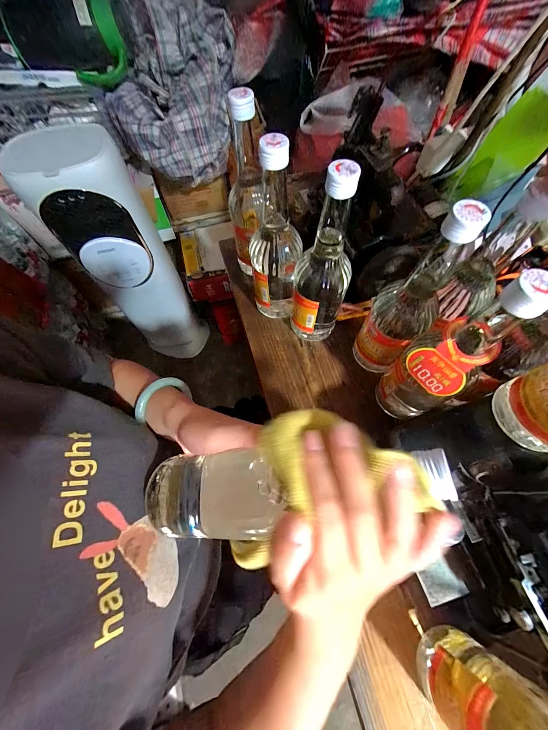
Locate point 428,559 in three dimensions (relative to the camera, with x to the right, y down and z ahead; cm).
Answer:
(9.5, 11.9, 16.5)

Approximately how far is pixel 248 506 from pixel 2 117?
3.627 ft

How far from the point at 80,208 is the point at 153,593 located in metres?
0.785

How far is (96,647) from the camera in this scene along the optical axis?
0.182 metres

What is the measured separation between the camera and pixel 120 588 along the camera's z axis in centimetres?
20.8

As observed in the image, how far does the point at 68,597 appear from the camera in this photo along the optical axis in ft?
0.620

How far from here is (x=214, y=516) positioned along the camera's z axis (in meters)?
0.269

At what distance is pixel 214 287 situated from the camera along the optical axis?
988mm

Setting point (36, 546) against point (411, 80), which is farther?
point (411, 80)

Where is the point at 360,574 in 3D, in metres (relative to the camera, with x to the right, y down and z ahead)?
(0.052, 0.126, 0.161)

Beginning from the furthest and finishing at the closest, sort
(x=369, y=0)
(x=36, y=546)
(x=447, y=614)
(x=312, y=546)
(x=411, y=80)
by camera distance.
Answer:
(x=411, y=80) > (x=369, y=0) > (x=447, y=614) > (x=36, y=546) > (x=312, y=546)

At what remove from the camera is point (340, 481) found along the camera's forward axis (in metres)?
0.165

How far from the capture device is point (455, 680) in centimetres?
23.3

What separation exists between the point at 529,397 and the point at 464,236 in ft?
0.495

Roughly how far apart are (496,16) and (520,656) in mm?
1291

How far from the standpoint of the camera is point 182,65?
0.675 m

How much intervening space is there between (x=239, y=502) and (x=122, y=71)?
935 millimetres

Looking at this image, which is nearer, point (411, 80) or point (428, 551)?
point (428, 551)

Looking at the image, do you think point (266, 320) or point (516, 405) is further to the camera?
point (266, 320)

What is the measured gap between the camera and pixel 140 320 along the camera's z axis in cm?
117.9

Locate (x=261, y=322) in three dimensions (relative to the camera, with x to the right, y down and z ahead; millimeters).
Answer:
(-22, -73, 464)

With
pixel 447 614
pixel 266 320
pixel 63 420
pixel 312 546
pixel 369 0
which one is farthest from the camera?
pixel 369 0

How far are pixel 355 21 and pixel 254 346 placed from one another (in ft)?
2.875
